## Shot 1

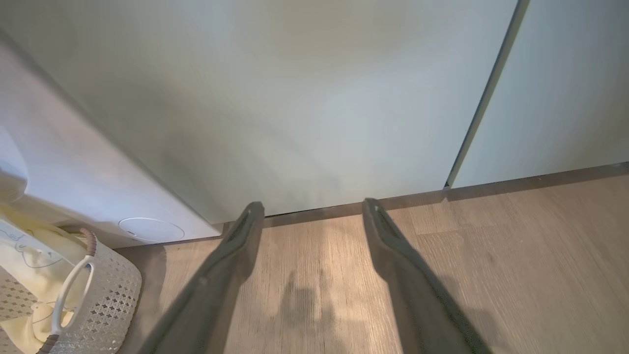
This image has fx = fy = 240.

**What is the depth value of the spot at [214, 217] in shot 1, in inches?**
16.3 in

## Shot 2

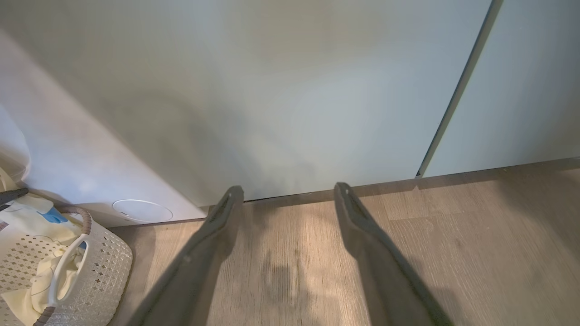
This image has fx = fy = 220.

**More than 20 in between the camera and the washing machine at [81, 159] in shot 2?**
No

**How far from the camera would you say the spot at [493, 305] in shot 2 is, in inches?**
13.0 in

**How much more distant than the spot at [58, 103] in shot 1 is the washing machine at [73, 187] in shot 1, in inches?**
4.1 in

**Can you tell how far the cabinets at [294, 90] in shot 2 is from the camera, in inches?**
9.2 in

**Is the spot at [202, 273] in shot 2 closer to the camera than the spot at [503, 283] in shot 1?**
Yes

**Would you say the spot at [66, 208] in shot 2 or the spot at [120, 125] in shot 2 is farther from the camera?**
The spot at [66, 208] in shot 2

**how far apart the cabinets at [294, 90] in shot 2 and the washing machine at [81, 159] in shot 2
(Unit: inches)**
12.5 in

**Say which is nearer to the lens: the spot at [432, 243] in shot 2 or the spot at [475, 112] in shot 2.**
The spot at [475, 112] in shot 2

